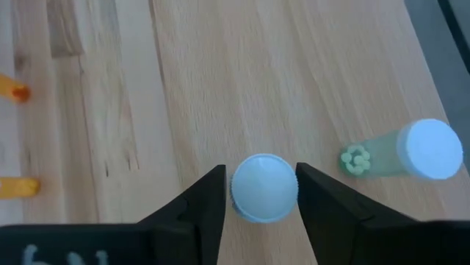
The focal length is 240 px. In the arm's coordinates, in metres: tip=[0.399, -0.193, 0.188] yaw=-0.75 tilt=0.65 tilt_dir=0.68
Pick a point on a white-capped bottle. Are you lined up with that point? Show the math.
White-capped bottle: pixel (264, 187)
Going straight down, the gripper lands at: (262, 174)
Gap right in the picture ~ -0.003 m
Gap up in the picture ~ -0.007 m
Picture right, in the arm's axes = (cos(yaw), sin(yaw)) = (cos(-0.75), sin(-0.75)) = (0.732, -0.682)
Picture up, in the arm's axes = (-sin(yaw), cos(yaw)) = (0.682, 0.732)
Move = gap right * picture right + gap up * picture up = -0.003 * (0.732, -0.682) + (-0.007) * (0.682, 0.732) = (-0.007, -0.003) m
Target = tip + move = (0.399, -0.193) + (-0.007, -0.003) = (0.392, -0.196) m
Distance to move = sqrt((-0.007)**2 + (-0.003)**2) = 0.008 m
Lined up (within 0.02 m)? 0.008 < 0.02, so yes
